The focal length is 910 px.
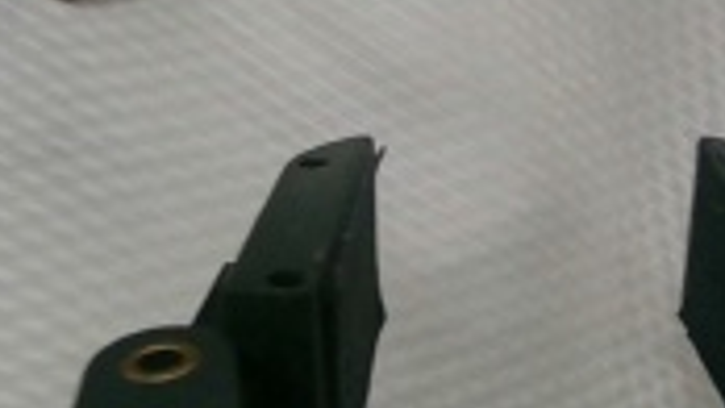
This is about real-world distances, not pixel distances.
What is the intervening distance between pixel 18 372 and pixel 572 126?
12.0 cm

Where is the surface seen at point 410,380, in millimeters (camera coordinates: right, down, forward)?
(9, 31, 160)

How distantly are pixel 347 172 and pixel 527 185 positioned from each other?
0.296 ft

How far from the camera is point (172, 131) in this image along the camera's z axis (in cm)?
20.4

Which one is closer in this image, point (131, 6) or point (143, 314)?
point (143, 314)

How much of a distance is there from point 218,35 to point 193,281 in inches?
2.75

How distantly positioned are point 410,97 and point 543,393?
75mm

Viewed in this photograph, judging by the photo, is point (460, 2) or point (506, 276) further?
point (460, 2)

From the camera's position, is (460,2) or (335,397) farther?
(460,2)

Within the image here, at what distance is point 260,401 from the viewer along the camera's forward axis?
0.078 meters

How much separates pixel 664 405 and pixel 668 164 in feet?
0.180

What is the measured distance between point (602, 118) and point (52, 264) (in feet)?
0.387

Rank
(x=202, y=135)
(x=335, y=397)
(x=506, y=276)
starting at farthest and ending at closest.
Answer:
1. (x=202, y=135)
2. (x=506, y=276)
3. (x=335, y=397)

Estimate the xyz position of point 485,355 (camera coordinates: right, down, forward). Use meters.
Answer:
(0.022, 0.027, 0.163)

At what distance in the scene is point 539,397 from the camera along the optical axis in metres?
0.158

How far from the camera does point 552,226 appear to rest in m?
0.179

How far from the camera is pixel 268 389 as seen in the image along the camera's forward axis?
0.077 m

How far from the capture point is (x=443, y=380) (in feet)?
0.526

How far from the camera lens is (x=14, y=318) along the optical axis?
0.586ft

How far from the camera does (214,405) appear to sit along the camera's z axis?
0.068 metres

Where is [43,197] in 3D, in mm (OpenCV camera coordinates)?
(-65, -1, 195)

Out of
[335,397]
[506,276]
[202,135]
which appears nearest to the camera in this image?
[335,397]

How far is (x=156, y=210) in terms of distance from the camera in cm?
19.2
